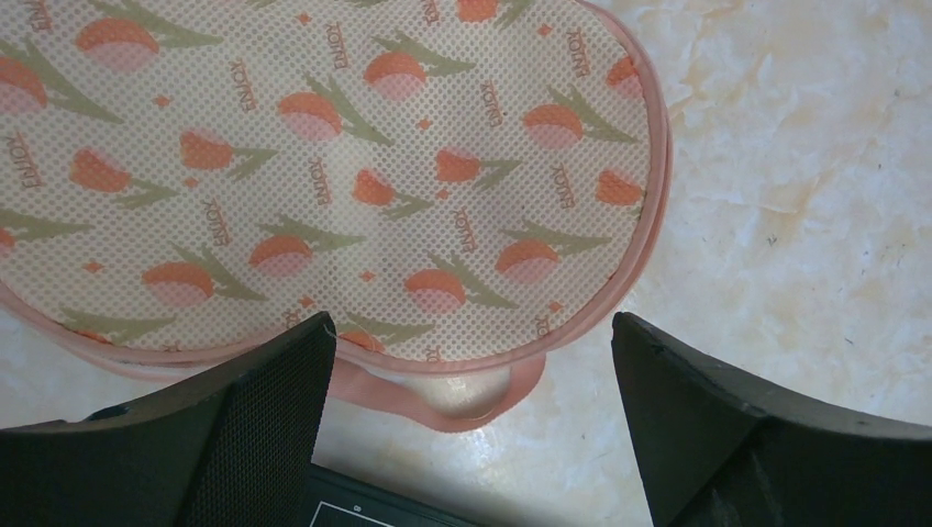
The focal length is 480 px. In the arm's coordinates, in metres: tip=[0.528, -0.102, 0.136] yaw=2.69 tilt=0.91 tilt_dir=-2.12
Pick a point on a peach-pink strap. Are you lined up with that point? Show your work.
Peach-pink strap: at (361, 389)
Spot straight below the gripper: (452, 309)
Offset right in the picture ≈ -0.046 m
Offset up in the picture ≈ -0.041 m
Picture right, in the arm's axes = (cos(yaw), sin(yaw)) = (cos(2.69), sin(2.69)) = (-0.900, 0.436)
Picture up, in the arm's axes = (-sin(yaw), cos(yaw)) = (-0.436, -0.900)
Move = offset right × picture right + offset up × picture up = -0.046 × (-0.900, 0.436) + (-0.041) × (-0.436, -0.900) = (0.059, 0.017) m
New position = tip + move = (0.528, -0.102) + (0.059, 0.017) = (0.587, -0.085) m
Distance to move = √(0.059² + 0.017²) = 0.061 m
Lined up (within 0.02 m)? 0.061 ≥ 0.02, so no
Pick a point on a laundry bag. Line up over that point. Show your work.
Laundry bag: at (383, 161)
Spot straight below the gripper: (452, 309)
Offset right in the picture ≈ -0.034 m
Offset up in the picture ≈ 0.073 m
Picture right, in the arm's axes = (cos(yaw), sin(yaw)) = (cos(2.69), sin(2.69)) = (-0.900, 0.436)
Picture up, in the arm's axes = (-sin(yaw), cos(yaw)) = (-0.436, -0.900)
Move = offset right × picture right + offset up × picture up = -0.034 × (-0.900, 0.436) + 0.073 × (-0.436, -0.900) = (-0.001, -0.081) m
New position = tip + move = (0.528, -0.102) + (-0.001, -0.081) = (0.527, -0.183) m
Distance to move = √((-0.001)² + (-0.081)²) = 0.081 m
Already lined up (within 0.02 m)? 0.081 ≥ 0.02, so no
